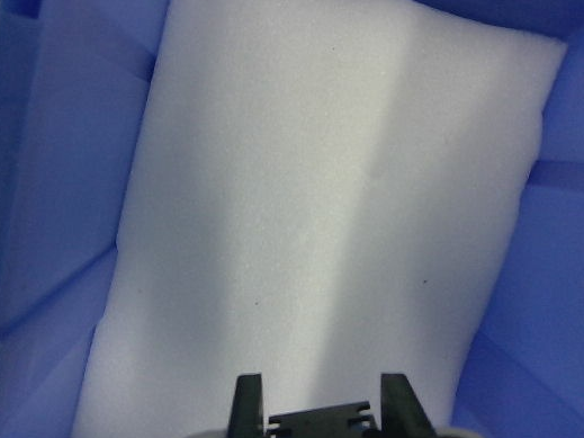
### Work out how far point [258, 126] is from the camera's viewpoint.
A) 0.23 metres B) 0.36 metres
A

### Please verify whether the lens is less than 0.1 metres from point [192, 240].
A) Yes B) No
B

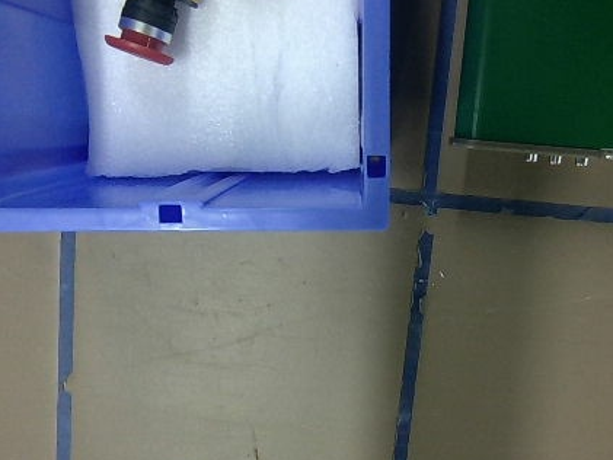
### Work out how far point [66, 353] is from the camera's viewpoint.
A) 0.48 metres B) 0.18 metres C) 0.29 metres
A

### Please verify whether the lens is less than 0.6 metres from point [195, 155].
A) No B) Yes
B

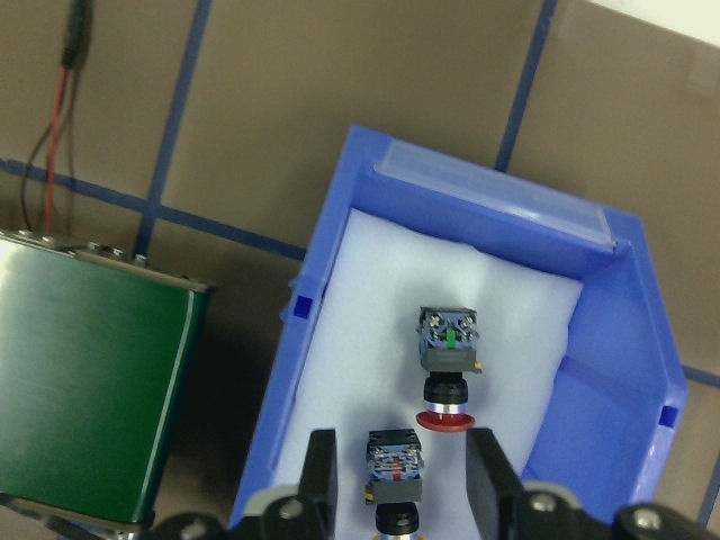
### Work out how far point [71, 286] is from the camera's viewpoint.
A) 0.31 metres B) 1.05 metres C) 0.46 metres D) 0.70 metres
A

### Please verify whether the lens is less than 0.2 metres from point [434, 410].
A) Yes B) No
B

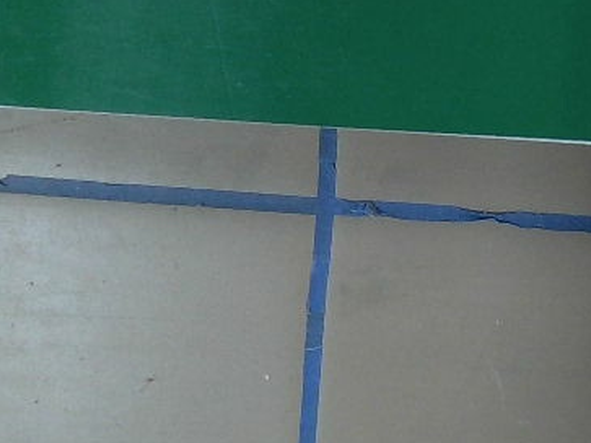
### Work out how far point [233, 298] is from the camera's viewpoint.
A) 0.44 metres B) 0.21 metres
A

### Please verify whether the lens is less than 0.2 metres from point [293, 54].
A) No B) Yes
A

